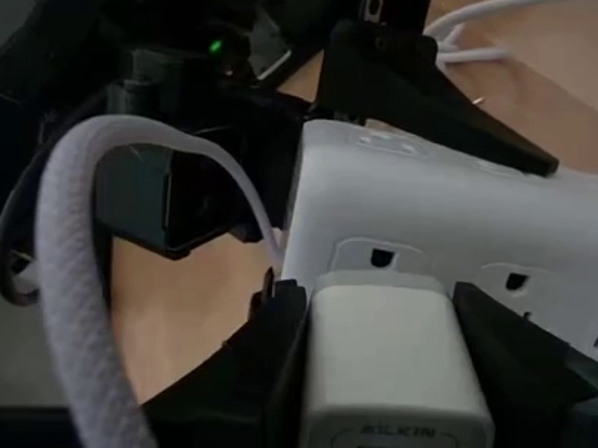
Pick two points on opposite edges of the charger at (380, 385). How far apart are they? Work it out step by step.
Physical size ≈ 2.7 cm
Edge pixels: (305, 385), (478, 385)
Size in the image = 478 - 305 = 173 px
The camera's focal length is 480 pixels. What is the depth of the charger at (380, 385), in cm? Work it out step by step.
Depth = focal length · physical size / size in the image = 480 · 2.7 / 173 = 7.5 cm
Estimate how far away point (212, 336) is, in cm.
39.3
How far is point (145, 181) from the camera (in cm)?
15.8
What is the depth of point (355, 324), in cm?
8.5
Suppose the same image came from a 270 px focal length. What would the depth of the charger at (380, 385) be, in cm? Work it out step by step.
Depth = focal length · physical size / size in the image = 270 · 2.7 / 173 = 4.2 cm
